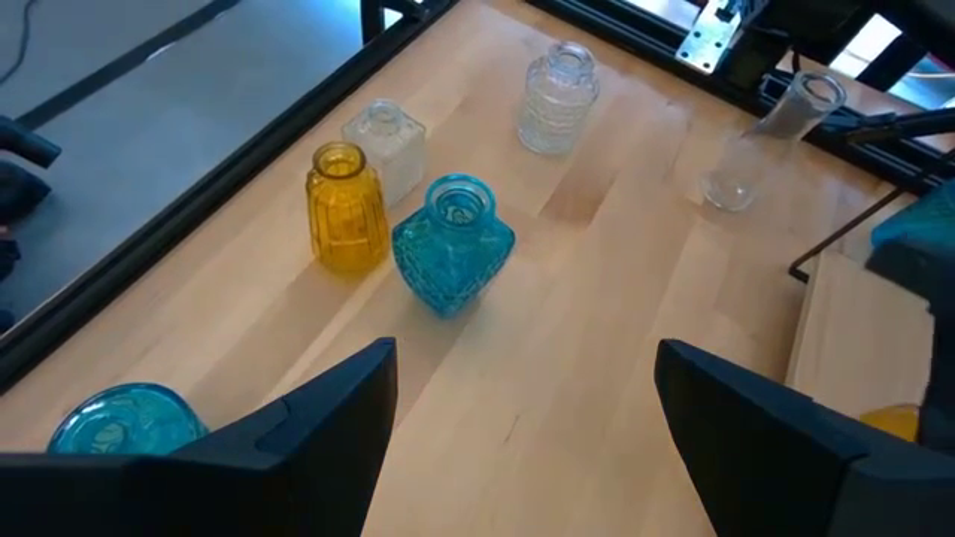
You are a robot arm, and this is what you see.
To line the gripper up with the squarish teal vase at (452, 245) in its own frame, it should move 31 mm left and 39 mm down.
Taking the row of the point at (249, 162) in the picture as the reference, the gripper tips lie below it.
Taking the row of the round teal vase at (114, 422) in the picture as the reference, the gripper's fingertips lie above it.
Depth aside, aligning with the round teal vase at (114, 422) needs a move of 207 mm left and 107 mm down.
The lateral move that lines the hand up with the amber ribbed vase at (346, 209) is 110 mm left.
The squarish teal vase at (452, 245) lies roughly 225 mm from the fingertips.
